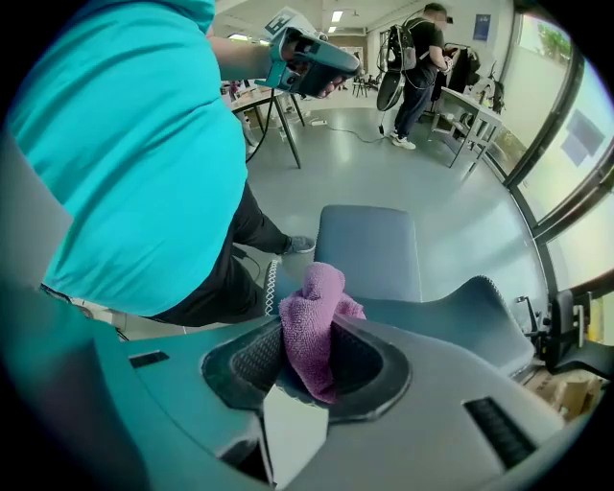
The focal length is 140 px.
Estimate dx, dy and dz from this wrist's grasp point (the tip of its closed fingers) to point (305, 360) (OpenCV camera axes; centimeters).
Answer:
(0.5, 2.1, -2.8)

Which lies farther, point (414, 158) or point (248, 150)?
point (248, 150)

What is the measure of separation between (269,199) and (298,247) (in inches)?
24.07

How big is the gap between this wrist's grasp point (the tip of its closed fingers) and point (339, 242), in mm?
435

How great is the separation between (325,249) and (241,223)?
0.300 metres

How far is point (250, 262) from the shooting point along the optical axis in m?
1.023

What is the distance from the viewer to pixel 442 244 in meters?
0.889

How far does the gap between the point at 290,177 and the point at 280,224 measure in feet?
1.831

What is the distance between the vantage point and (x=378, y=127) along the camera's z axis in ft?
5.334

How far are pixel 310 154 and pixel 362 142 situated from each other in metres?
0.665

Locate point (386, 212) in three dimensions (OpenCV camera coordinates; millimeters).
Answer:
(314, -131, 547)

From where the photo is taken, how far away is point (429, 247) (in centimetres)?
89.9

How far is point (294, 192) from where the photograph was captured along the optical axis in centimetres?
128.4

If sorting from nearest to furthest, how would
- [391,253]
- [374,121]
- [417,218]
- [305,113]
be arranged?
[391,253], [417,218], [374,121], [305,113]

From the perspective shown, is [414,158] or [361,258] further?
[414,158]

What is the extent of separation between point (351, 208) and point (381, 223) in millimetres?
135

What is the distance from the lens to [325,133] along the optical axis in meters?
1.683

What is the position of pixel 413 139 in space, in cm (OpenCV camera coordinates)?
(140.1, -140.4, 143.8)

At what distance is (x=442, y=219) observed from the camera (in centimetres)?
96.5

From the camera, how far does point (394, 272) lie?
1.456ft

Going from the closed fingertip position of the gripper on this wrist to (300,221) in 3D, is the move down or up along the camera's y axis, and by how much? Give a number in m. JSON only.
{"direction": "up", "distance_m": 0.238}

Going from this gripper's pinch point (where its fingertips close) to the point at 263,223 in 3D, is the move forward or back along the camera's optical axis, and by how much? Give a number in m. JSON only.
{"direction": "forward", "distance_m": 0.477}

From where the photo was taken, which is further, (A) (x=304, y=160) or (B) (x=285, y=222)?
(A) (x=304, y=160)

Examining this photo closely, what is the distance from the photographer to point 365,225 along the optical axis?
534 millimetres

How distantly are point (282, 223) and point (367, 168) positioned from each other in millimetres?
1003

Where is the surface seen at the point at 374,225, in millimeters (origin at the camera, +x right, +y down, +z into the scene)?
(251, -71, 528)

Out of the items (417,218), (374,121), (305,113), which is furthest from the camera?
(305,113)
